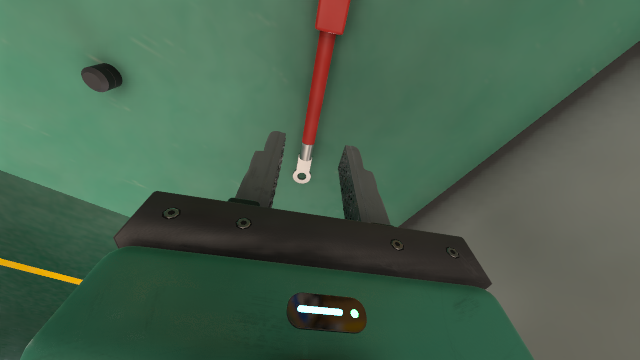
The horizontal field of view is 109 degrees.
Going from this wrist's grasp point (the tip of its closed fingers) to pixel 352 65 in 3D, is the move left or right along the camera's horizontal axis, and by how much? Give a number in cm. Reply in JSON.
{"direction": "right", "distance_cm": 3.1}

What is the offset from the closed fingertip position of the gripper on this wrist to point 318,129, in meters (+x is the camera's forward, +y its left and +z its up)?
(0.053, -0.003, 0.027)

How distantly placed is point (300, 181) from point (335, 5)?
0.155 m

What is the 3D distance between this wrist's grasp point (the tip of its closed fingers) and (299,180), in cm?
8.9

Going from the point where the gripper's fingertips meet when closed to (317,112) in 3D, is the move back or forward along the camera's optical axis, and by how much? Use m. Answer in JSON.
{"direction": "forward", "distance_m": 0.032}

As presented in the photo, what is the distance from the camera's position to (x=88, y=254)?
1.673m

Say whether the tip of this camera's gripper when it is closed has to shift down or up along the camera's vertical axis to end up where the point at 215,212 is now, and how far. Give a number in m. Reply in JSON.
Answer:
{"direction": "down", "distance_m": 0.031}

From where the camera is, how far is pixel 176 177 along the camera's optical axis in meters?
0.247

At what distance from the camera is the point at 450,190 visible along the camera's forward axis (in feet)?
0.897

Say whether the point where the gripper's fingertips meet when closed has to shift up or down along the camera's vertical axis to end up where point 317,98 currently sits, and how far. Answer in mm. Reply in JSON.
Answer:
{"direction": "up", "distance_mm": 46}

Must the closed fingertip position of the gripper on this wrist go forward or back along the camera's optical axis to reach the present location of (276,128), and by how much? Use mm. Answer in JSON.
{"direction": "forward", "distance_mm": 52}

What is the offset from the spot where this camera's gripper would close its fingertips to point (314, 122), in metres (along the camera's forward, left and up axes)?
(0.037, 0.000, 0.029)

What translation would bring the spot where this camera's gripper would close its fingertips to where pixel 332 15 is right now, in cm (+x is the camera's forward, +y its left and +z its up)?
(-1.2, -1.3, 8.7)

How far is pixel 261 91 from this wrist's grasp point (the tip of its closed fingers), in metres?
0.078

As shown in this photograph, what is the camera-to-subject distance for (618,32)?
0.174 m

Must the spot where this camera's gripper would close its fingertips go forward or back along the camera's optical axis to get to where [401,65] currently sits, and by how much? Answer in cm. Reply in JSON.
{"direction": "forward", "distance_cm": 2.2}

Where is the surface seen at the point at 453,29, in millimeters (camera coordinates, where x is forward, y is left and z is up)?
(171, -99, 112)

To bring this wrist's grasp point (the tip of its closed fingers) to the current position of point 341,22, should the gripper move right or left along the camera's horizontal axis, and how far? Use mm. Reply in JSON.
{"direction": "right", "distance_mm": 19}
